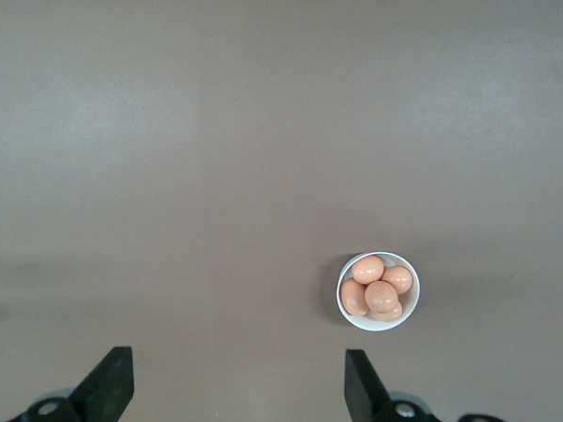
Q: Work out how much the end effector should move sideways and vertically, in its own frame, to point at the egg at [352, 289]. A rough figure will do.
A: Right: 137 millimetres, down: 72 millimetres.
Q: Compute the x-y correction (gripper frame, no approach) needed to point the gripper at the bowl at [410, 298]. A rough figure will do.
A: Right: 223 millimetres, down: 87 millimetres.
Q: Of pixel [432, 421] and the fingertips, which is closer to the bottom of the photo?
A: Pixel [432, 421].
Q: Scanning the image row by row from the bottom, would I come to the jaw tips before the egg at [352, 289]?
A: Yes.
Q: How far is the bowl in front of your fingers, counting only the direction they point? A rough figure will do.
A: 349 millimetres.
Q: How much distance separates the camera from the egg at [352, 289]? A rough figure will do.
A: 514 millimetres.
